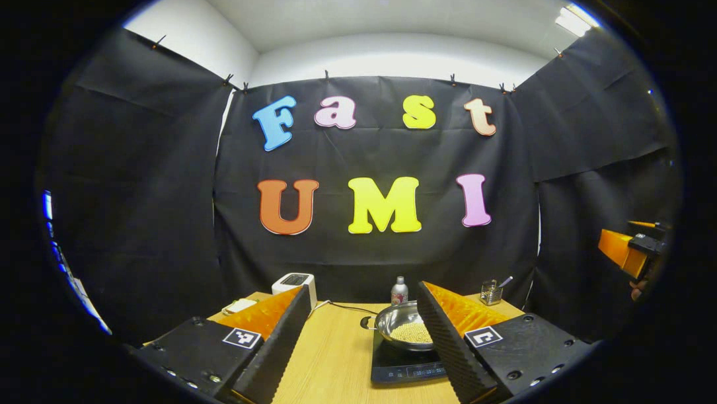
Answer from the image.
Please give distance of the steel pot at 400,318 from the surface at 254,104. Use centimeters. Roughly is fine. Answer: Looks like 133 centimeters.
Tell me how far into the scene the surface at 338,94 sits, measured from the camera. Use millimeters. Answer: The surface at 338,94 sits about 1050 millimeters away.
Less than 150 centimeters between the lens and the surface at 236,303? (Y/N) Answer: Y.
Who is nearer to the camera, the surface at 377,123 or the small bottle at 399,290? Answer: The small bottle at 399,290.
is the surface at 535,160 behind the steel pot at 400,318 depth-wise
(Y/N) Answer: Y.
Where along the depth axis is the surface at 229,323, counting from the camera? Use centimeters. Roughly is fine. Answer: Around 8 centimeters.
